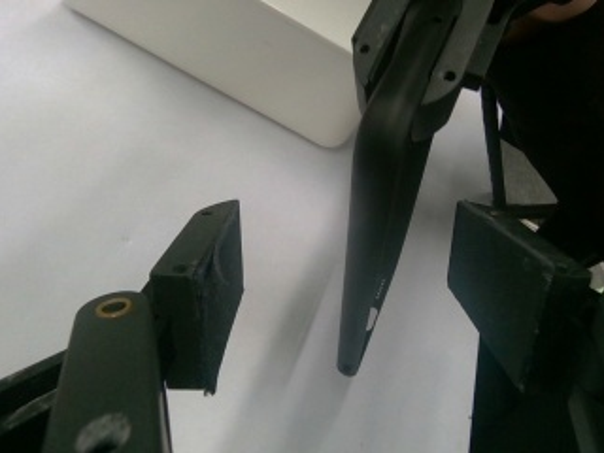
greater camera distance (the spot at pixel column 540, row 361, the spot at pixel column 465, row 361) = spot at pixel column 465, row 361
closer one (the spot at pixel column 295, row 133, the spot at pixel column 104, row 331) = spot at pixel column 104, row 331
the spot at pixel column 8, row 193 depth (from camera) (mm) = 241
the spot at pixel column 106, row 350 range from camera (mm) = 61
